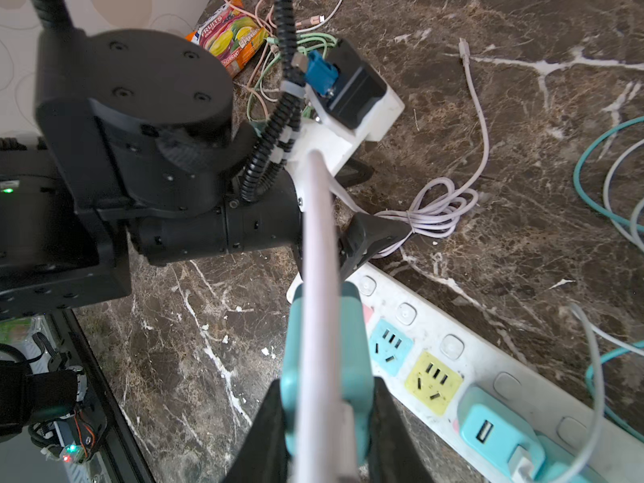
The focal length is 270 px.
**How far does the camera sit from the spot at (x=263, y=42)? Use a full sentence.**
From the look of it, the spot at (x=263, y=42) is 423 mm from the camera.

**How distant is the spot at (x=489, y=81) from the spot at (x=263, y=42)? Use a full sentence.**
Measured point to point, the spot at (x=263, y=42) and the spot at (x=489, y=81) are 333 mm apart.

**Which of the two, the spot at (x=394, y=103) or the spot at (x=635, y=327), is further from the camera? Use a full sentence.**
For the spot at (x=394, y=103) versus the spot at (x=635, y=327), the deeper object is the spot at (x=635, y=327).

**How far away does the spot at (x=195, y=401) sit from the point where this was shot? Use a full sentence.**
The depth of the spot at (x=195, y=401) is 349 mm.

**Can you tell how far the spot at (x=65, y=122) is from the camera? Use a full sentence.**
The distance from the camera to the spot at (x=65, y=122) comes out to 95 mm.

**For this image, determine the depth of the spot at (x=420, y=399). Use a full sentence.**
Along the camera's viewing axis, the spot at (x=420, y=399) is 217 mm out.

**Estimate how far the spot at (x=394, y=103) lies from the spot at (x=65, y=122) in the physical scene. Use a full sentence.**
The real-world distance between the spot at (x=65, y=122) and the spot at (x=394, y=103) is approximately 151 mm.

